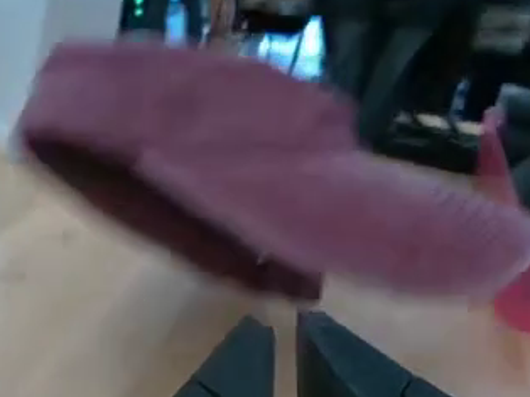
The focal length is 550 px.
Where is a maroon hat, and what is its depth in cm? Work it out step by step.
Pixel: (200, 142)
Endpoints: (52, 55), (458, 293)
Size in the image = sqrt((458 - 52)^2 + (293 - 55)^2) = 471 px
Real size ≈ 15.5 cm
Depth = focal length * real size / size in the image = 550 * 15.5 / 471 = 18.1 cm
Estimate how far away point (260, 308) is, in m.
0.322
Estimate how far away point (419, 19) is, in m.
0.230
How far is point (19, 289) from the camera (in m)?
0.316
